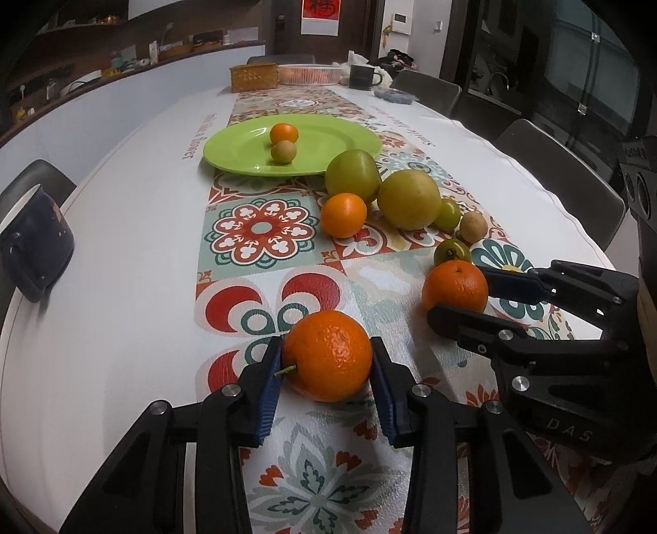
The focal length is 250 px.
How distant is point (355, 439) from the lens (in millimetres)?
105

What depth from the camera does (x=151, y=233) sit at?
18.7 centimetres

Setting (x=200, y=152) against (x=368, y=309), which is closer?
(x=368, y=309)

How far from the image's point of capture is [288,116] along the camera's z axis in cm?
34.3

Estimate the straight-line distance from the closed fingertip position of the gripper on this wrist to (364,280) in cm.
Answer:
5.7

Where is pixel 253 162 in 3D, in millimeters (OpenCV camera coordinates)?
(-81, -132, 255)

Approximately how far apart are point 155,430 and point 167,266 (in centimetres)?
14.1

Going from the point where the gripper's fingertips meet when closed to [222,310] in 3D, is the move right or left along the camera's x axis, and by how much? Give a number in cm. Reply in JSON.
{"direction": "left", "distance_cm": 6.3}

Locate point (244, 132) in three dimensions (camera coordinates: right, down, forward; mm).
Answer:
(-116, -211, 304)

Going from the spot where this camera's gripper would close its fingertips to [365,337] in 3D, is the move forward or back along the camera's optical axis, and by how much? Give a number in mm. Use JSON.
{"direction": "back", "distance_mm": 23}

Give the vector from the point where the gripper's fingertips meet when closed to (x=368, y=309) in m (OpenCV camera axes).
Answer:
(0.027, -0.017, 0.023)

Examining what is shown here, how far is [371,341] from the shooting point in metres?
0.12

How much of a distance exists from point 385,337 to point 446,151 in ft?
1.23

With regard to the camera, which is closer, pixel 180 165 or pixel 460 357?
pixel 460 357

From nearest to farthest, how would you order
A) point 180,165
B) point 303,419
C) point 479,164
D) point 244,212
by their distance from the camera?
point 303,419 < point 244,212 < point 180,165 < point 479,164

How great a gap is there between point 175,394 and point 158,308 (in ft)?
0.20

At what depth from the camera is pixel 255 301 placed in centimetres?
15.1

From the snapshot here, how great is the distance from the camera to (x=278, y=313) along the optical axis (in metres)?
0.15

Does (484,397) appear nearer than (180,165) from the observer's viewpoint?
Yes

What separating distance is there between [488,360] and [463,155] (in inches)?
14.82

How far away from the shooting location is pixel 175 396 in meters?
0.11

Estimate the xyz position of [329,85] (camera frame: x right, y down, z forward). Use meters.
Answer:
(0.016, -0.720, 0.737)

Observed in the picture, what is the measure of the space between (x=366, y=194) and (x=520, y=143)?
1.807 ft

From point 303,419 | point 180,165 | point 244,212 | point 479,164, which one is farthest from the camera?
point 479,164

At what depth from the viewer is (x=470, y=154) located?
0.37m

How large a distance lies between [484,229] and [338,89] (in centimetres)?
78.4

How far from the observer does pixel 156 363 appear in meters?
0.12
